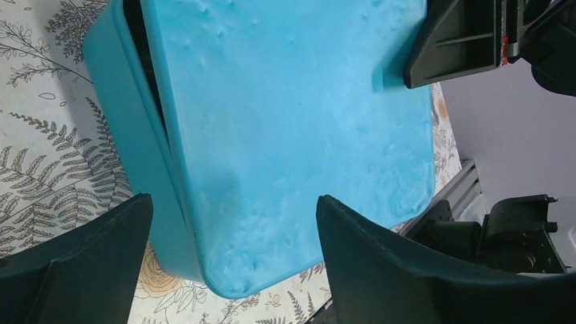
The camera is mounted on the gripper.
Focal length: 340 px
Q1. Give the straight-line distance between the lid near [297, 120] and the tool tip. I need it in cm.
A1. 6.5

